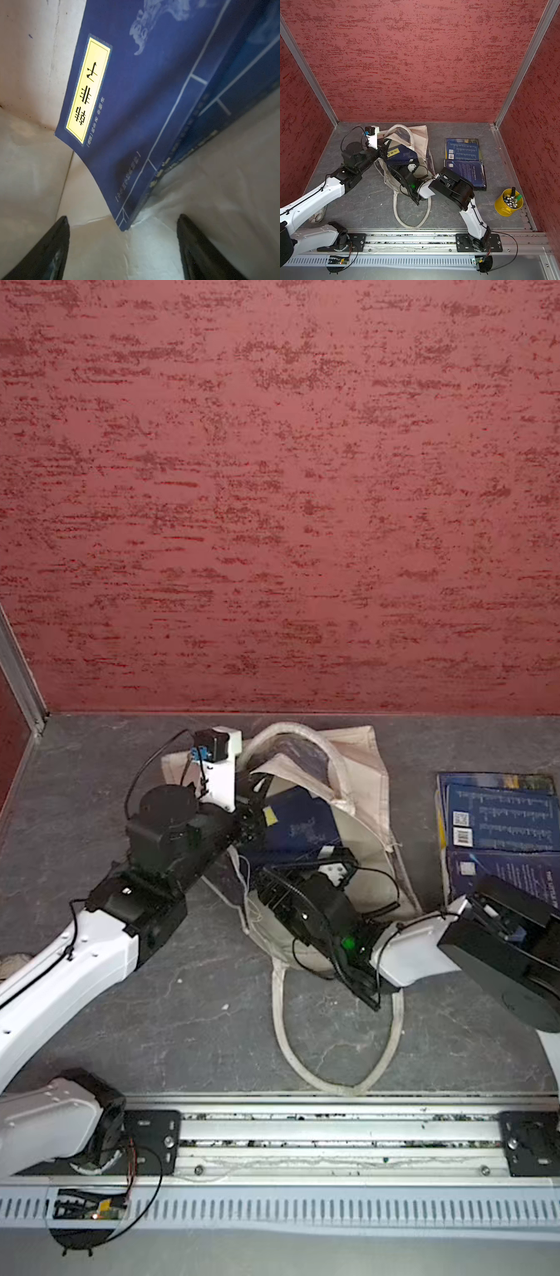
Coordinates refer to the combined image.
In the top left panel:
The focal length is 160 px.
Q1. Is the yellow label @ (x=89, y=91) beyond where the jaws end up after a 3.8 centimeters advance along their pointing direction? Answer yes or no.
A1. Yes.

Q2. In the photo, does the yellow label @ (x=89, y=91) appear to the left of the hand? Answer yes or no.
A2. Yes.

